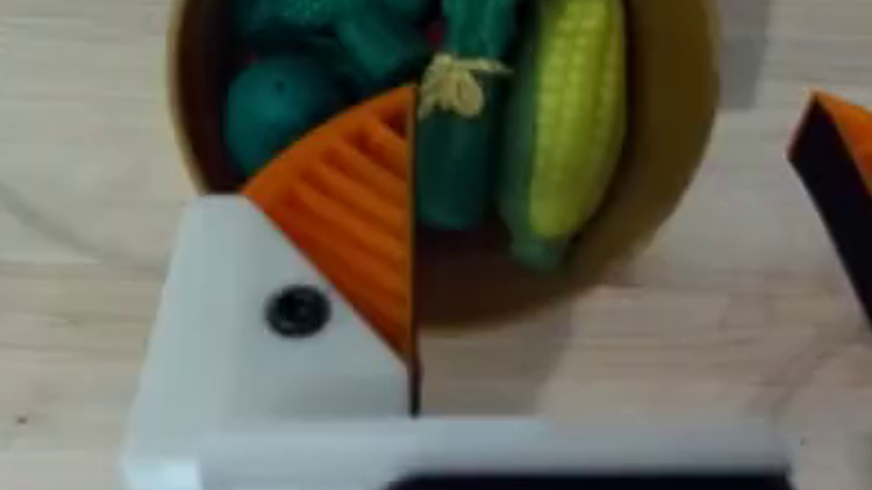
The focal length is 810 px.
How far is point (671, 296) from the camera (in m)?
0.324
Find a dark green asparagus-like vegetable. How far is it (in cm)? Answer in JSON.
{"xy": [472, 21], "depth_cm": 24.1}
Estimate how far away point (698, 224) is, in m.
0.319
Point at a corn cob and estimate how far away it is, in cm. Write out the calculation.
Pixel: (571, 97)
Opposite edges: (508, 106), (625, 119)
Size in the image = √((625 − 508)² + (119 − 106)²) = 118 px
Real size ≈ 3.6 cm
Distance = focal length × real size ÷ size in the image = 810 × 3.6 ÷ 118 = 24.7 cm
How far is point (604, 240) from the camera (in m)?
0.245
